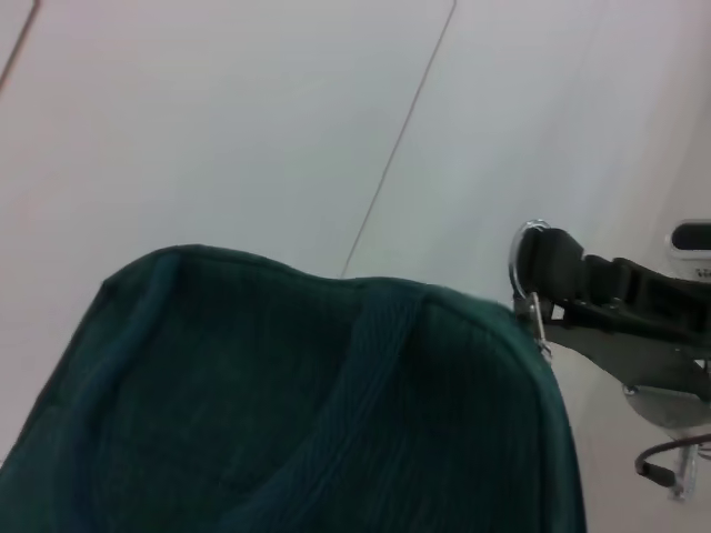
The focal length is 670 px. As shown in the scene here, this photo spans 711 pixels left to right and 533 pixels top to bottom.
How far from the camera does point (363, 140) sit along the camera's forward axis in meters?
0.646

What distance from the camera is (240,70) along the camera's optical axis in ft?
1.663

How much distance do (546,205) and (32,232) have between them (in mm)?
780

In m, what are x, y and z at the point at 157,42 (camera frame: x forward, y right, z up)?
(0.447, -0.125, 0.149)

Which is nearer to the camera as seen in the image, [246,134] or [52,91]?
[52,91]

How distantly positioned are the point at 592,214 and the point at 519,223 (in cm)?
29.0

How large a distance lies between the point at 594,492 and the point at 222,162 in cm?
135.3

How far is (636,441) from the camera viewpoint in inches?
59.64

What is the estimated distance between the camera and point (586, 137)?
1057mm

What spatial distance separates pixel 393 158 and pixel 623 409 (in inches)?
43.59

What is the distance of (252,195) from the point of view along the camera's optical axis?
1.832 feet

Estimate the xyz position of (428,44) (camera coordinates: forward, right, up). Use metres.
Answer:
(0.671, 0.079, 0.222)

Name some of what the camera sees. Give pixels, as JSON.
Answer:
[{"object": "ring", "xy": [514, 265]}, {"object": "bag", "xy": [279, 422]}]

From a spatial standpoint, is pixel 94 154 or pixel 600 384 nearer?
pixel 94 154

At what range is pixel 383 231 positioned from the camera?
720 mm

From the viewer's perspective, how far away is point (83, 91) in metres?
0.421

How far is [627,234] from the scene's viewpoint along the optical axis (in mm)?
1391
